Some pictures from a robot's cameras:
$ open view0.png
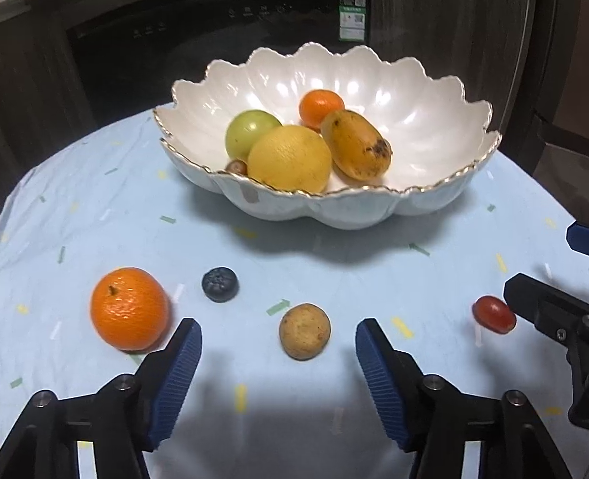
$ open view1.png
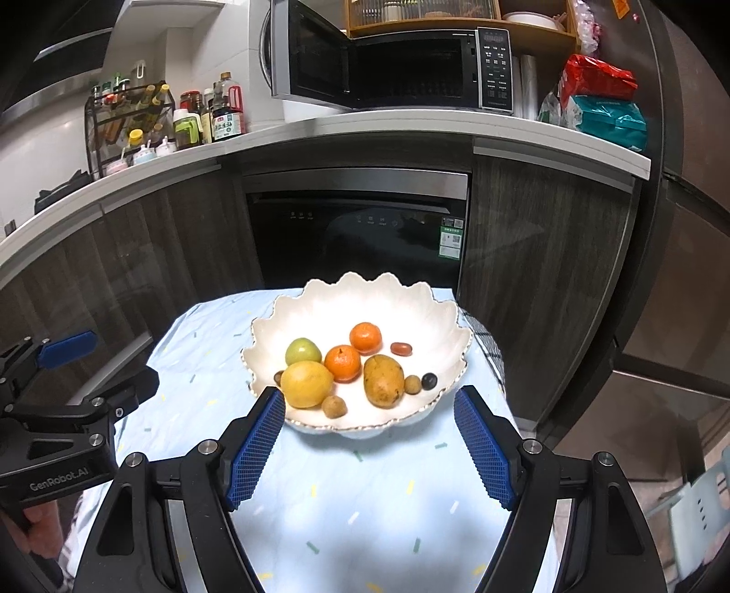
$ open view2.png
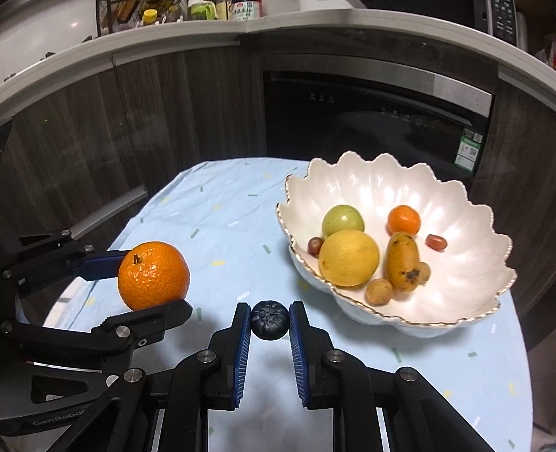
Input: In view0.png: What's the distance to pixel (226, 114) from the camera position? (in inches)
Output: 10.9
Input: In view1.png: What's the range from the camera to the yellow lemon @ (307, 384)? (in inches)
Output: 11.6
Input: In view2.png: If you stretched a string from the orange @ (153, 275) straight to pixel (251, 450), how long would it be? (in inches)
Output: 5.7
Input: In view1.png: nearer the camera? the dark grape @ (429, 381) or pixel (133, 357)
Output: dark grape @ (429, 381)
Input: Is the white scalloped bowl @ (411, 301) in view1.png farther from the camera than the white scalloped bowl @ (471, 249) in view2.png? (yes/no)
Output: Yes
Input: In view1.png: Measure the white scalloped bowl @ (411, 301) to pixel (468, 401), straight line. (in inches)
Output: 12.8
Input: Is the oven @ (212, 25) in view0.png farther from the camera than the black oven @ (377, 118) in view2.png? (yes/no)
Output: No
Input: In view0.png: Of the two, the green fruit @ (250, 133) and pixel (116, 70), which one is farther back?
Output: pixel (116, 70)
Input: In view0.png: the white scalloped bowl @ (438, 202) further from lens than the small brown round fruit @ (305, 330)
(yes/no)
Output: Yes
